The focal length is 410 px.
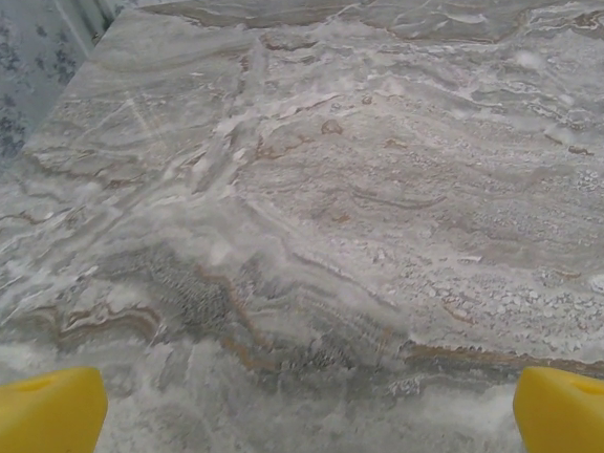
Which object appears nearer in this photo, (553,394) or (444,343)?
(553,394)

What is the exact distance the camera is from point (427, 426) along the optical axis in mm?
150

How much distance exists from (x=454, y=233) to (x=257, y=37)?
0.834 ft

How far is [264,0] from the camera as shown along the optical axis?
1.308ft

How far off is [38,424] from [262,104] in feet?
0.829

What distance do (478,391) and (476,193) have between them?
0.102 m

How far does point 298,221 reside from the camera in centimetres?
22.1

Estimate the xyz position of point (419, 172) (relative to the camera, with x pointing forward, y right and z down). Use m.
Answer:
(0.229, 0.065, -0.030)

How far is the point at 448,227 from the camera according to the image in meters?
0.203

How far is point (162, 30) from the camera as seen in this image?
0.395m

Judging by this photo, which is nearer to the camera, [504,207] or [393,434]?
[393,434]

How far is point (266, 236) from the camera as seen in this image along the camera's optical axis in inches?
8.60

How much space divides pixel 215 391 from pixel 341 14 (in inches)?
12.65

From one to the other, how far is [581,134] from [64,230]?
30.4cm

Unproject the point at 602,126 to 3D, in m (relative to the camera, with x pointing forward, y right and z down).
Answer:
(0.227, 0.167, -0.056)

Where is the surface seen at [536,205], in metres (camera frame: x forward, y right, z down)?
(0.202, 0.116, -0.011)

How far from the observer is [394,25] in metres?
0.330

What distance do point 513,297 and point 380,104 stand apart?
15.2 centimetres

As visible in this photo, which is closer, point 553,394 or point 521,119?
point 553,394

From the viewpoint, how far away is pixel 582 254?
182mm

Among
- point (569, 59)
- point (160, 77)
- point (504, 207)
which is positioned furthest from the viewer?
point (160, 77)

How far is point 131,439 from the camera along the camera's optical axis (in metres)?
0.164

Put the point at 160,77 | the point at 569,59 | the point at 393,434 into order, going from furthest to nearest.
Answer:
the point at 160,77, the point at 569,59, the point at 393,434
